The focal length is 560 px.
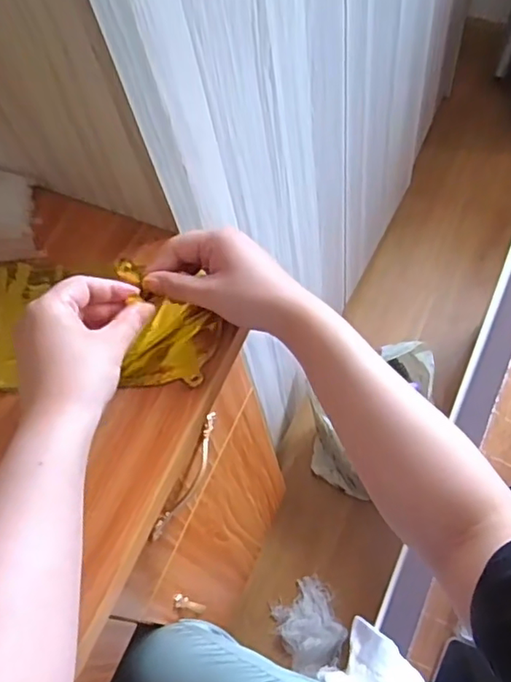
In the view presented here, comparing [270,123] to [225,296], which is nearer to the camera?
[225,296]

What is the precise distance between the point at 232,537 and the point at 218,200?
437 millimetres

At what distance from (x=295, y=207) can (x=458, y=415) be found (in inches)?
14.66

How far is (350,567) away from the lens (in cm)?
106.7

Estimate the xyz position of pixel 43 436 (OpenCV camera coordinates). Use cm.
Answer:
(-13.3, 6.5, 37.6)

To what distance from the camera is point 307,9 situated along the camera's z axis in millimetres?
705

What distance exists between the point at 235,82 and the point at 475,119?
121.6 cm

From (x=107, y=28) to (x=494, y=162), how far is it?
55.25 inches

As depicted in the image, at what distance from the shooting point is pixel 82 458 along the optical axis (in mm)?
390

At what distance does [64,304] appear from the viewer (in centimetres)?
43.5

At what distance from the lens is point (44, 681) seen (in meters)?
0.300

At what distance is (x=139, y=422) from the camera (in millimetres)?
476

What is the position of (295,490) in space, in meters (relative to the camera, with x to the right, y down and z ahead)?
(0.088, 0.331, 1.200)

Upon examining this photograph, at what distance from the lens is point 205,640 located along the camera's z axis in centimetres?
60.2

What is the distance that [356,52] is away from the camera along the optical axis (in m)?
0.884

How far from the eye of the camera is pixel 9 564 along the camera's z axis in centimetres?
32.0

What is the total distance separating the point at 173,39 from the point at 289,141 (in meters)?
0.282

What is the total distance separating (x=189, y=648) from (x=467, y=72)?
5.055 ft

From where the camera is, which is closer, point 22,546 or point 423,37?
point 22,546

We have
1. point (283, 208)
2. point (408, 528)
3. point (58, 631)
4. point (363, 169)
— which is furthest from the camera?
point (363, 169)

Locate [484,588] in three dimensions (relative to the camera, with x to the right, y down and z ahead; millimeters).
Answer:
(150, 161, 325)

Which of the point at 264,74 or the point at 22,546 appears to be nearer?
the point at 22,546

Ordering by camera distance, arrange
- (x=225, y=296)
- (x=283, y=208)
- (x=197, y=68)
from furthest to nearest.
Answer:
1. (x=283, y=208)
2. (x=197, y=68)
3. (x=225, y=296)
